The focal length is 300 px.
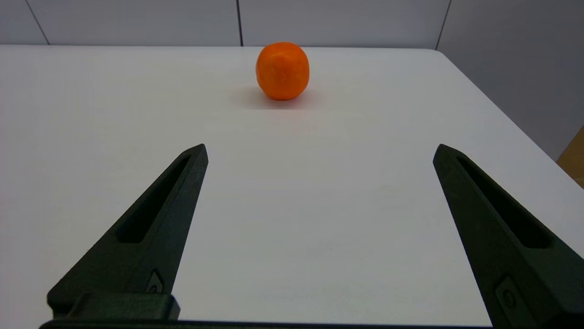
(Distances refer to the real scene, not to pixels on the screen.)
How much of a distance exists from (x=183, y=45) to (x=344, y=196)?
1.670ft

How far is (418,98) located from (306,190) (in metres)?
0.265

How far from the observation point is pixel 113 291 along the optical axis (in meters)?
0.065

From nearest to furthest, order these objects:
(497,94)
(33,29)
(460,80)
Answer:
(460,80) → (33,29) → (497,94)

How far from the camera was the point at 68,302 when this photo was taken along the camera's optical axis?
0.209 ft

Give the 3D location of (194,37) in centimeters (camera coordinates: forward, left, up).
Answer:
(59.5, 19.6, 25.7)

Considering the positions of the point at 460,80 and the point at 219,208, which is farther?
the point at 460,80

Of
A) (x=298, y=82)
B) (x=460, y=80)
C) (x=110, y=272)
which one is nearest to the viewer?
(x=110, y=272)

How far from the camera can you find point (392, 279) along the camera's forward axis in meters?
0.209

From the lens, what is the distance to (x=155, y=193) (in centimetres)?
9.7

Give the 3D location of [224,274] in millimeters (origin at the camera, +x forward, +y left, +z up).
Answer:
(212, 49, -80)

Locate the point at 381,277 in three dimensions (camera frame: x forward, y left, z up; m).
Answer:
(0.211, -0.065, -0.081)

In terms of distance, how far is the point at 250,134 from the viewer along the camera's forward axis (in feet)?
1.173

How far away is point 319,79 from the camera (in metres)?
0.485

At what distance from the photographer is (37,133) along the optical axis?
359mm

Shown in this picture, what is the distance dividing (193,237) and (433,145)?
0.911 feet

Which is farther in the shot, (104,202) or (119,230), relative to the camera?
(104,202)

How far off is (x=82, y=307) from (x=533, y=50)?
83.2 centimetres

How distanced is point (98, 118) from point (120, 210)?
0.629 ft

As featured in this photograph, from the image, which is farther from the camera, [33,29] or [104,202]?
[33,29]

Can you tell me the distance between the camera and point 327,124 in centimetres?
37.8

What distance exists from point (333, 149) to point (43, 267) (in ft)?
0.904

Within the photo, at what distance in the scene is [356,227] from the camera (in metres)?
0.247
